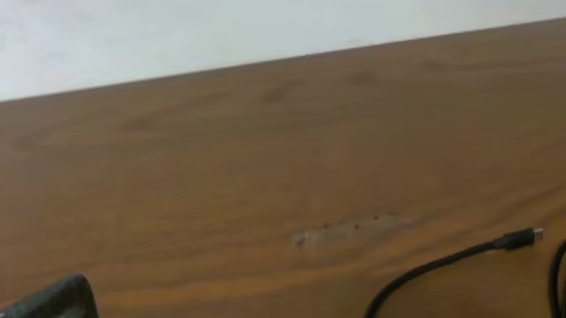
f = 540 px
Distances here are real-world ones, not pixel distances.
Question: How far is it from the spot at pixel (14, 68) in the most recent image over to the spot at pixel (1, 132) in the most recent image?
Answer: About 7.8 cm.

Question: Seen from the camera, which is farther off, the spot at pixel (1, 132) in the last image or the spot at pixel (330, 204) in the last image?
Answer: The spot at pixel (1, 132) in the last image.

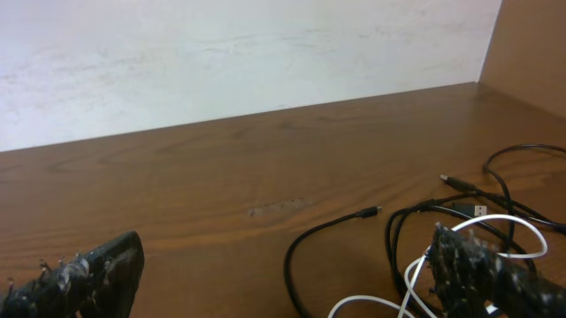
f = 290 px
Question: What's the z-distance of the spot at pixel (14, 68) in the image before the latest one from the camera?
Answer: About 60.5 cm.

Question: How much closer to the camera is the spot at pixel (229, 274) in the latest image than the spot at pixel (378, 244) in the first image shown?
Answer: 6.0 cm.

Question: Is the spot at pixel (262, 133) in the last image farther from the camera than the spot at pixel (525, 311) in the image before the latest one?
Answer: Yep.

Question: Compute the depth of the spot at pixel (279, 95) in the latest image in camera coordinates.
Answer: About 60.4 cm.

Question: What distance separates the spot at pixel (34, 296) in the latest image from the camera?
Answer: About 5.9 cm.

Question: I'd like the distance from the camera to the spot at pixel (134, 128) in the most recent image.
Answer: About 58.8 cm.

